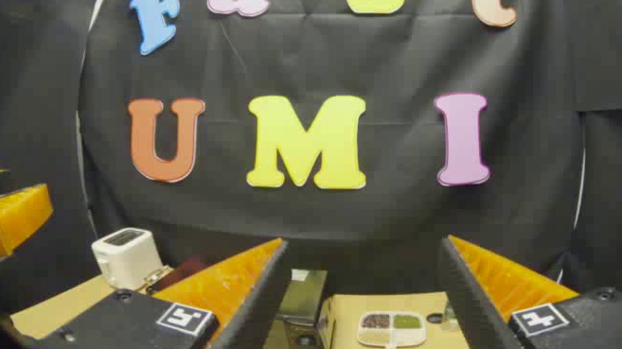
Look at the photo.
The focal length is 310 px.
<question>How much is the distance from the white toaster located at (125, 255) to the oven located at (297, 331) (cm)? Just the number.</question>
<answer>56.8</answer>
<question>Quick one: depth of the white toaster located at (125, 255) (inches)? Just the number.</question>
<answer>28.1</answer>
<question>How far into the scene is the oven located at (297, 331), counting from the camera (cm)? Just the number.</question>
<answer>44.8</answer>
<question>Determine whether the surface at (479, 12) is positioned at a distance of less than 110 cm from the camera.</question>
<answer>Yes.</answer>
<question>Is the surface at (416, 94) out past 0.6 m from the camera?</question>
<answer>Yes.</answer>
